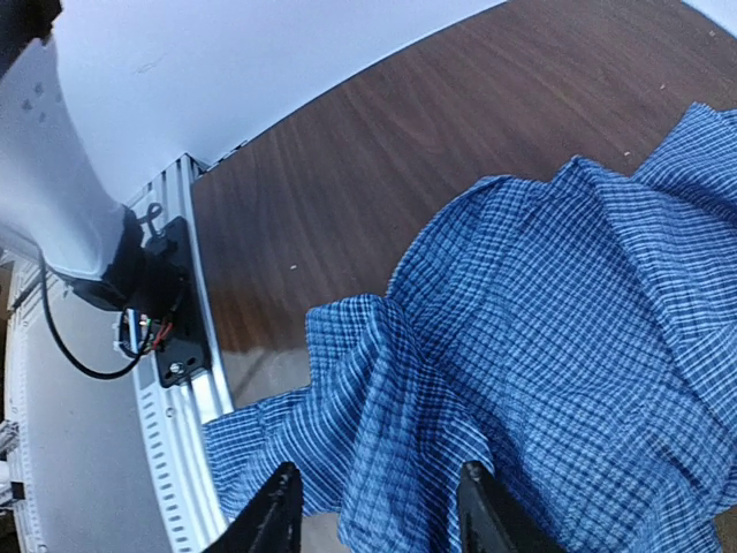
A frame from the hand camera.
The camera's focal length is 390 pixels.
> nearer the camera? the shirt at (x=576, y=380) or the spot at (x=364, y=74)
the shirt at (x=576, y=380)
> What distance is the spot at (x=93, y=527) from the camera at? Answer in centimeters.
approx. 31.8 centimeters
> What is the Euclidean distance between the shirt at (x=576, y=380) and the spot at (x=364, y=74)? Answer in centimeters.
approx. 39.3 centimeters
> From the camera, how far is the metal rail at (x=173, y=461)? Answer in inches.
approx. 12.5 inches
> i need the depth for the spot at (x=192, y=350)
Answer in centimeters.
approx. 34.3 centimeters
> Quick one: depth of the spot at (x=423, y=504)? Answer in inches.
approx. 7.6 inches
